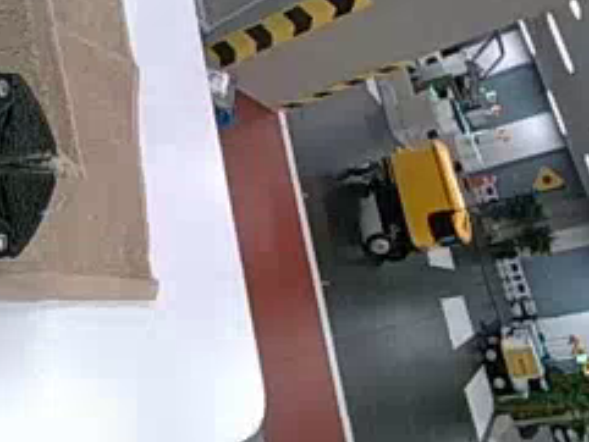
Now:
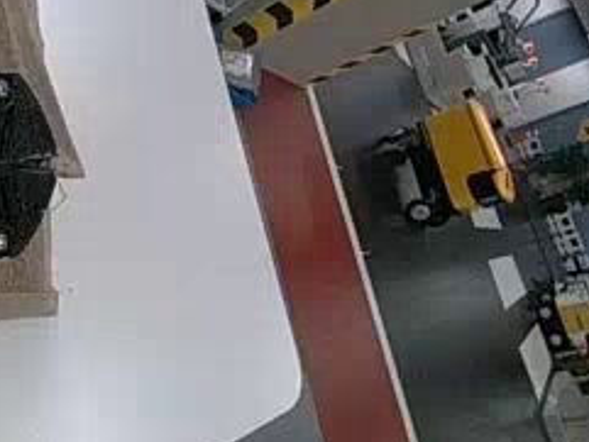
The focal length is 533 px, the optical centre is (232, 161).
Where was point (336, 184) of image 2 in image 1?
[300, 211]
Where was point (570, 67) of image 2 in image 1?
[528, 119]
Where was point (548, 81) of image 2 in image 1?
[507, 131]
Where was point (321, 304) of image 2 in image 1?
[277, 330]
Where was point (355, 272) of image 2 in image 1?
[313, 301]
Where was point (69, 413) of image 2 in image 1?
[18, 422]
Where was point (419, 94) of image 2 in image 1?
[385, 130]
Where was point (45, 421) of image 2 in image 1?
out of view
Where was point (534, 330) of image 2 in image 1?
[479, 372]
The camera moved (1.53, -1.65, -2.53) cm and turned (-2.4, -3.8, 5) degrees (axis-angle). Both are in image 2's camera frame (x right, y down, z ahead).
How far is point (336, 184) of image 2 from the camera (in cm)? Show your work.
Match in image 1: (300, 211)
Lens distortion: small
Without the rotation = (300, 211) rotated by (2.4, 3.8, -5) degrees = (339, 181)
Shift in x = 339 − 336 = 3 px, too small to triangulate
Depth by eye ≈ 304.6 cm
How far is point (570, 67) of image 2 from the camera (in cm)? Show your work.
Match in image 1: (528, 119)
Lens distortion: small
Without the rotation = (528, 119) rotated by (2.4, 3.8, -5) degrees = (572, 66)
Shift in x = 572 − 570 = 2 px, too small to triangulate
Depth by eye ≈ 1091.2 cm
